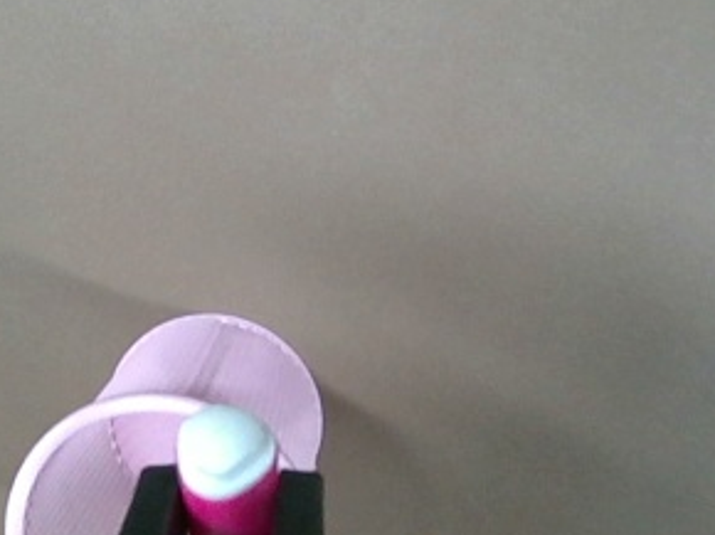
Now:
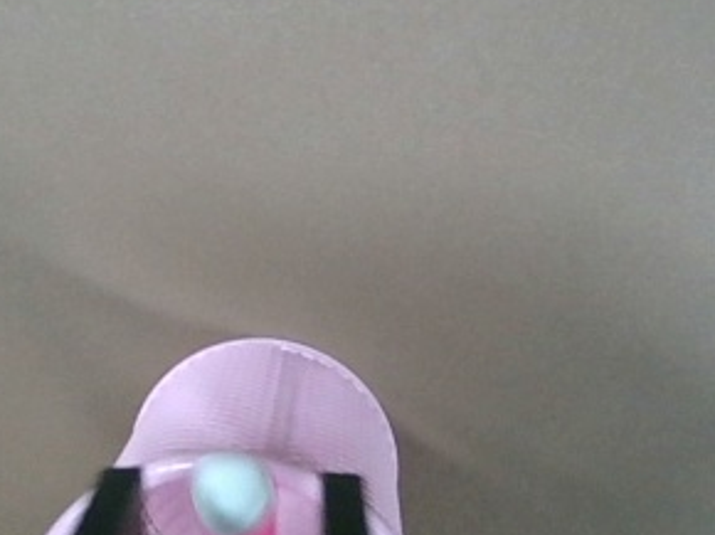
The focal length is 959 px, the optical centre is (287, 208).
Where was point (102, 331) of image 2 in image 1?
[85, 322]
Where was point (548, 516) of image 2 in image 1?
[453, 464]
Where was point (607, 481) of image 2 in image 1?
[500, 434]
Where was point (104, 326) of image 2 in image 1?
[87, 318]
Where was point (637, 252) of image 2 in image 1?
[514, 246]
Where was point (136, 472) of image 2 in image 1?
moved
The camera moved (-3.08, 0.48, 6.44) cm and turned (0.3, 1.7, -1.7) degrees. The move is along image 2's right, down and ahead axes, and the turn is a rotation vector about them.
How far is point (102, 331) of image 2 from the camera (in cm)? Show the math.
Same point in image 1: (85, 322)
Lens distortion: small
Without the rotation = (85, 322) rotated by (-0.3, -1.7, 1.7) degrees = (52, 321)
Shift in x = 52 - 102 = -50 px
Pixels from centre = 52 - 287 = -235 px
Depth = (focal length * move right - pixels from centre * move ahead) / shift = (959 * (-3.08) - (-235) * 6.44) / (-50) = (-2953.72 - (-1513.4)) / (-50) = -1440.32 / (-50) = 28.8 cm
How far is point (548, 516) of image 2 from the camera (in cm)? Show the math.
Same point in image 1: (453, 464)
Lens distortion: small
Without the rotation = (453, 464) rotated by (-0.3, -1.7, 1.7) degrees = (416, 473)
Shift in x = 416 - 548 = -132 px
Pixels from centre = 416 - 287 = 129 px
Depth = (focal length * move right - pixels from centre * move ahead) / shift = (959 * (-3.08) - 129 * 6.44) / (-132) = (-2953.72 - 830.76) / (-132) = -3784.48 / (-132) = 28.7 cm
